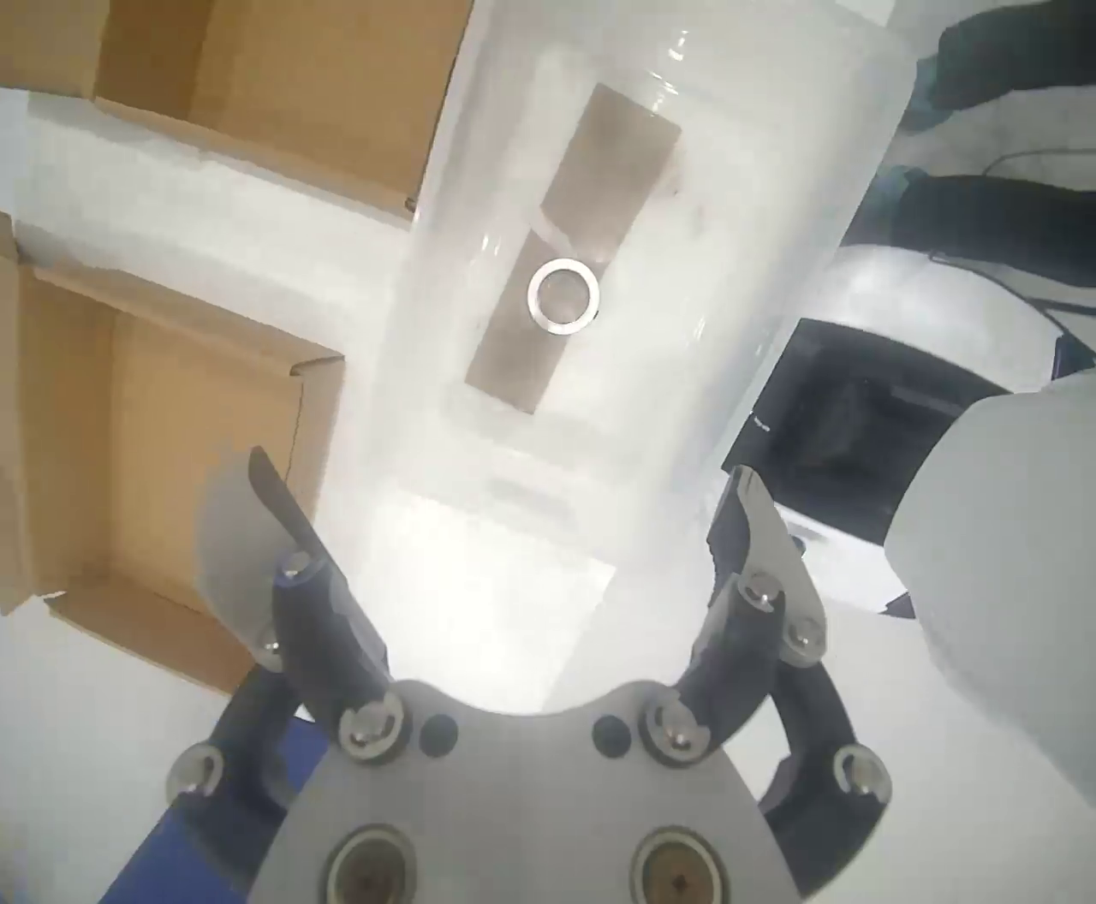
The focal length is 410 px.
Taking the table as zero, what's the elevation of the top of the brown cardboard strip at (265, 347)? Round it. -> ~7 centimetres
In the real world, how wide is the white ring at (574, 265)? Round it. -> ~5 centimetres
